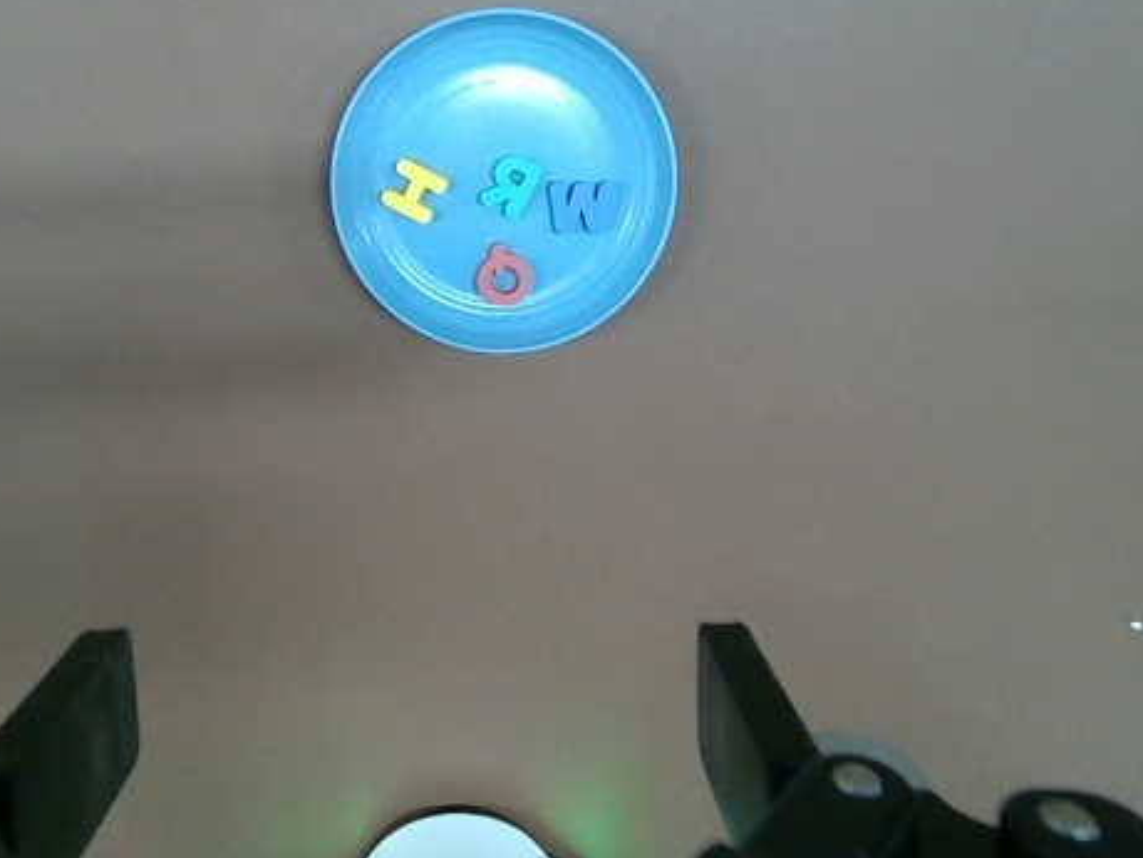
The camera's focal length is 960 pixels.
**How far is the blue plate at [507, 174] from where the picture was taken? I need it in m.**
0.560 m

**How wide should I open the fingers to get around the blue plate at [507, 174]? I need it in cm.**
19.8 cm

